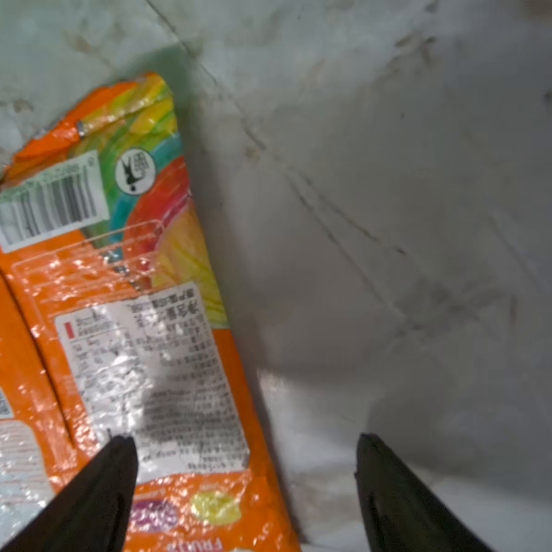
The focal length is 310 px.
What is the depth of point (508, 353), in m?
0.084
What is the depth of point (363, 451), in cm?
9.1
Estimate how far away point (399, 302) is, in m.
0.089
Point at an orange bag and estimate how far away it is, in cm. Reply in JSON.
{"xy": [88, 217], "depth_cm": 8.7}
